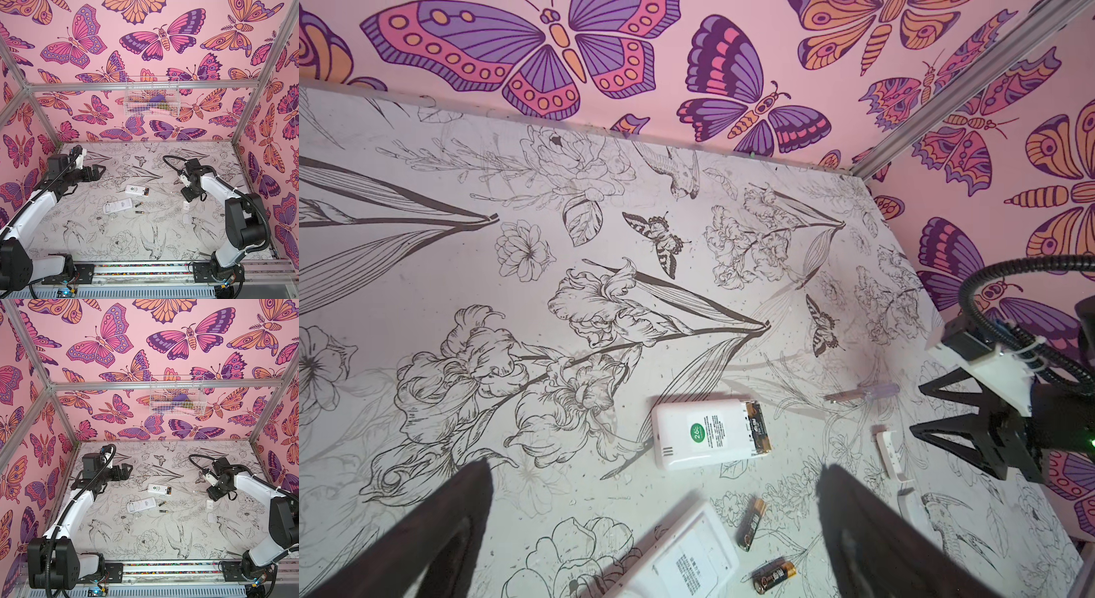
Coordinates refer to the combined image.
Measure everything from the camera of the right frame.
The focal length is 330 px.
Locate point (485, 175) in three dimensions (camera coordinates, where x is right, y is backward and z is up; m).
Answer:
(-0.220, -0.320, 0.120)

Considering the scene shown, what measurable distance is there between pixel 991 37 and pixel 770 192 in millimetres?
452

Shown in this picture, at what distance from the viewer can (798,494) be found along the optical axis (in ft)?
1.225

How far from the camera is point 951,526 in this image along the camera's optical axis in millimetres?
480

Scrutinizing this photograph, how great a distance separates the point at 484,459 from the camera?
23.2 cm

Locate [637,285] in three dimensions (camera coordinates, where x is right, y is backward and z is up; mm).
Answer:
(-69, -367, 14)

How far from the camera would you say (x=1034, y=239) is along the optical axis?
659 millimetres

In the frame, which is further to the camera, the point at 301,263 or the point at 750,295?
the point at 750,295

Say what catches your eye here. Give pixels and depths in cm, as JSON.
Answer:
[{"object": "batteries", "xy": [757, 427], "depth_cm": 36.1}]

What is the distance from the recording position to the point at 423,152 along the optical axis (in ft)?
0.967

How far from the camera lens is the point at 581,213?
36.7 cm

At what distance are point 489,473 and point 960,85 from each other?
92.0 cm

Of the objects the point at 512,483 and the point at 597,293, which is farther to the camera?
the point at 597,293

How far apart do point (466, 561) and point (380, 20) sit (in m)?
0.430

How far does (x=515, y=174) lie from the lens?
34.0 centimetres

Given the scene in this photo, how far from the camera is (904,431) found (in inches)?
20.16

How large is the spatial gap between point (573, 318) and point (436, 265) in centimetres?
12.5

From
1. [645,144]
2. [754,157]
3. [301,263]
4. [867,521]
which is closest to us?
[867,521]
